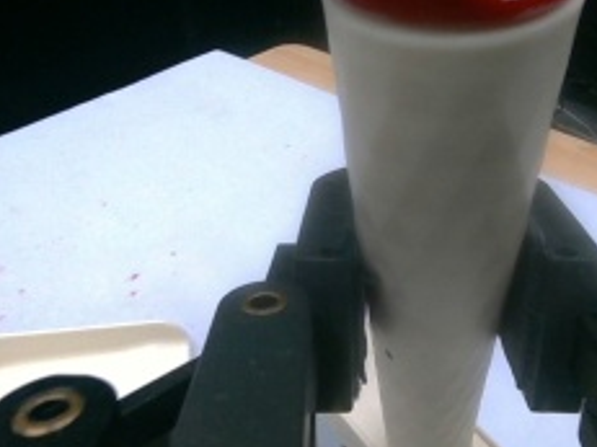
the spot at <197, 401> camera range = 0.059 m
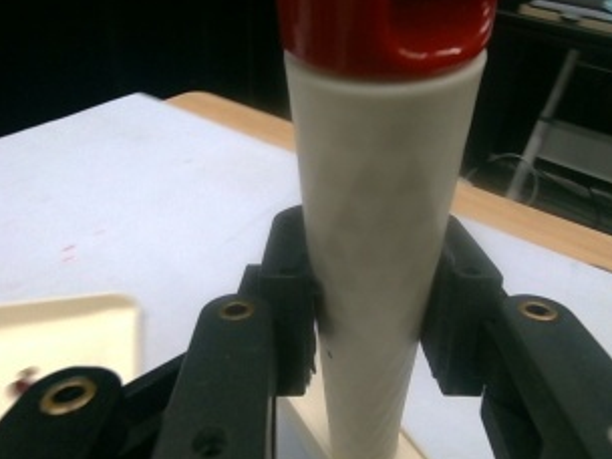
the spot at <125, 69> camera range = 1.293 m
